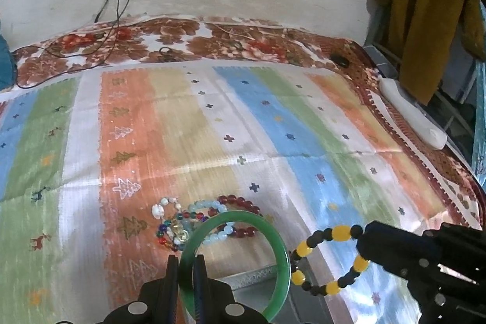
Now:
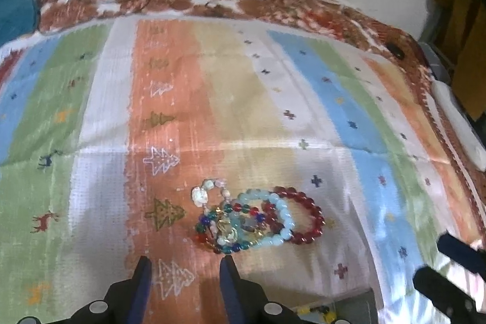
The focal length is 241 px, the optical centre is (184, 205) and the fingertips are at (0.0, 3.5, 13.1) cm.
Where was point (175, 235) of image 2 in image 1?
[141, 242]
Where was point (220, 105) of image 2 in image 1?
[171, 140]
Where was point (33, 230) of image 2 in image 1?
[31, 249]
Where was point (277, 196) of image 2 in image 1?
[218, 202]
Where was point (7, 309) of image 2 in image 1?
[12, 313]
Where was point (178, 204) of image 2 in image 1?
[142, 219]
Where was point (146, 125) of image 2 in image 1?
[113, 162]
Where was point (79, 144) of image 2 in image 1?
[63, 181]
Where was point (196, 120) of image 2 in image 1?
[152, 154]
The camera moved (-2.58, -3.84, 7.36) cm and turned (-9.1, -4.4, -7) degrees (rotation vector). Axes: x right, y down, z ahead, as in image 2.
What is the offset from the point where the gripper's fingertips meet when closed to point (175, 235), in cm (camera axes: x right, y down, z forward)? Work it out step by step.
In image 1: (141, 242)
Lens distortion: small
Without the rotation = (141, 242) rotated by (9.1, 4.4, 7) degrees = (158, 199)
Parallax in y = 199 − 235 = -36 px
Pixels from centre = 199 − 205 = -6 px
Depth = (focal length × move down − pixels from centre × move ahead) ÷ parallax = (241 × (-3.84) − (-6) × 7.36) ÷ (-36) = (-925.44 − (-44.16)) ÷ (-36) = -881.28 ÷ (-36) = 24.5 cm
Right of the camera = (x − centre x) × depth ÷ focal length = (175 − 184) × 24.5 ÷ 241 = -0.9 cm
Down from the camera = (y − centre y) × depth ÷ focal length = (235 − 205) × 24.5 ÷ 241 = 3.0 cm
From the fingertips = (right, down, depth) − fingertips = (-0.9, 3.0, 24.5) − (0.0, 3.5, 13.1) = (-0.9, -0.5, 11.4) cm
Would the fingertips close on that exact spot? no
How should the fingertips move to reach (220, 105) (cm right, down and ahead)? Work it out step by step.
In image 1: (171, 140)
Lens distortion: too large to triangulate
Estimated depth ≈ 31.9 cm
Right of the camera ≈ 5.1 cm
Down from the camera ≈ -14.2 cm
From the fingertips = (right, down, depth) − fingertips = (5.1, -14.2, 31.9) − (0.0, 3.5, 13.1) = (5.1, -17.7, 18.8) cm
Would the fingertips close on that exact spot? no
